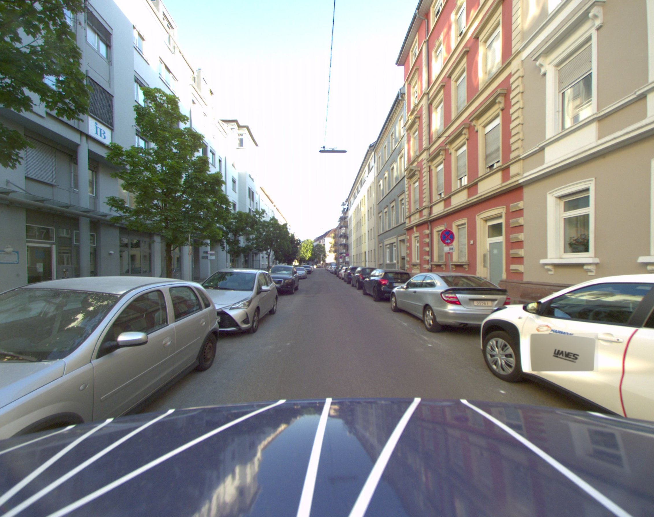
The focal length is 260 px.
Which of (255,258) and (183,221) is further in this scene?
(255,258)

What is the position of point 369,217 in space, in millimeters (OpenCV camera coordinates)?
(5724, -5472, 34971)

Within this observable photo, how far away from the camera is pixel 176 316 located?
3495 mm

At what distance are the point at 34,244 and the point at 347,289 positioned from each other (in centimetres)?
1496

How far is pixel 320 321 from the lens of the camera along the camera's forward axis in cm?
774

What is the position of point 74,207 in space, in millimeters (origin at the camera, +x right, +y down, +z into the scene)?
(-10330, -2088, 10927)

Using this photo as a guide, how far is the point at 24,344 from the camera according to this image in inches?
83.7

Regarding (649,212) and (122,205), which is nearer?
(649,212)

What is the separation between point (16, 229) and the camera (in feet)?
28.5

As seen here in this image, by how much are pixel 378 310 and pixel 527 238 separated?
5461 mm

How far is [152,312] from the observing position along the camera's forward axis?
293 cm

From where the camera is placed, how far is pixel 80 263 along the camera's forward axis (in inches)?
403

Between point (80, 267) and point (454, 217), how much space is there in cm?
1837

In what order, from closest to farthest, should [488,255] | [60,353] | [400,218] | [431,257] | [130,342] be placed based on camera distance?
[60,353], [130,342], [488,255], [431,257], [400,218]

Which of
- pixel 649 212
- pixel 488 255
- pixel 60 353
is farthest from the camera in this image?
pixel 488 255

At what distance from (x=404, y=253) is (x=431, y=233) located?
21.0 ft

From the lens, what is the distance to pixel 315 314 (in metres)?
8.88

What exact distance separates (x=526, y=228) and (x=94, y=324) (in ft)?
35.3

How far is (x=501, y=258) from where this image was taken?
10.1m

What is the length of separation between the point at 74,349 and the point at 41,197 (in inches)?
454

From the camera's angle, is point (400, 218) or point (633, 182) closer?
point (633, 182)

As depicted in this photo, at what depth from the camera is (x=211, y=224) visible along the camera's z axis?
10967 millimetres

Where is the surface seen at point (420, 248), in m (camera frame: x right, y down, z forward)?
(6.18, -0.62, 17.22)
